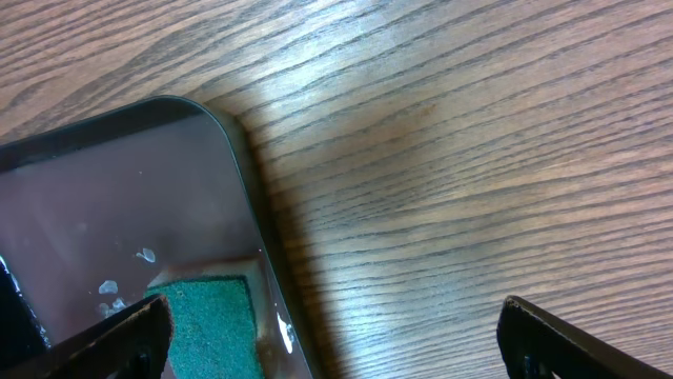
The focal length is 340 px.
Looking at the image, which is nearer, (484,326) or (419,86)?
(419,86)

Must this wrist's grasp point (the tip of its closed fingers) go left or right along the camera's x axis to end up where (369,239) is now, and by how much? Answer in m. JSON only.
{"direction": "right", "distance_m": 0.020}

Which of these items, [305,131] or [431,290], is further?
[431,290]

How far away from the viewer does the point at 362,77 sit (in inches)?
6.53

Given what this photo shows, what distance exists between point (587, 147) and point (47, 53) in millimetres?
276

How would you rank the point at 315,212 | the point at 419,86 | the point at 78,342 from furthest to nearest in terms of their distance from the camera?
the point at 315,212 > the point at 419,86 > the point at 78,342

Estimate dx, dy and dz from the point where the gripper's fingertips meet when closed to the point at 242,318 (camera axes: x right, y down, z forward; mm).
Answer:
(-45, 29, 73)

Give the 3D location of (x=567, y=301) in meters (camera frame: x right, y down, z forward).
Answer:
(0.133, 0.064, 0.192)

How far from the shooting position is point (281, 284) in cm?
17.7

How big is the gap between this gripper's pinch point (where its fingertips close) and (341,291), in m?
0.108

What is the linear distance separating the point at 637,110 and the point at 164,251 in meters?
0.257

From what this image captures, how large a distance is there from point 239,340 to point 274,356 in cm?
4.2

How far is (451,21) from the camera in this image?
156 millimetres

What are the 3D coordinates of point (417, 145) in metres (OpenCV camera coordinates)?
(0.043, -0.021, 0.173)

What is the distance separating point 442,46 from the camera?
16.0cm

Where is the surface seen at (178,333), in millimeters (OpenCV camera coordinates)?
(-79, 74, 172)

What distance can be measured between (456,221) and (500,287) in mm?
49

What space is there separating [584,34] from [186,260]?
0.233m

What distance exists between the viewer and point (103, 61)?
17.1 cm

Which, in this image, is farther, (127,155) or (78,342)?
(127,155)

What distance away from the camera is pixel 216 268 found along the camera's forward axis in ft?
0.614

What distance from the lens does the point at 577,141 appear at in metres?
0.167

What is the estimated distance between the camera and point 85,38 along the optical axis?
16.9 cm

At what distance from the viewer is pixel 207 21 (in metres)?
0.163

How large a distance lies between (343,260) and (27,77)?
0.632 ft

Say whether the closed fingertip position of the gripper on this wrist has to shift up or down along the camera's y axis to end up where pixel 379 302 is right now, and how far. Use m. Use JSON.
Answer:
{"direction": "down", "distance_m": 0.032}

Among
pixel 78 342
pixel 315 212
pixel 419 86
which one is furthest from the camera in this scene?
pixel 315 212
